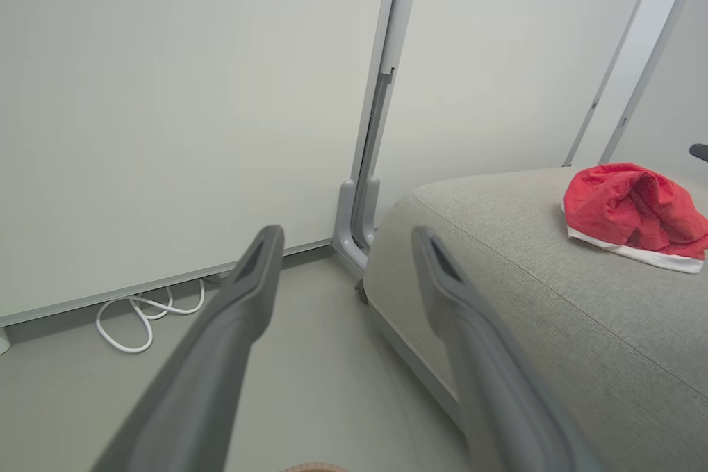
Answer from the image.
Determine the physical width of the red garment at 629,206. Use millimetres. 98 millimetres
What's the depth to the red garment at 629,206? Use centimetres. 41.3 centimetres
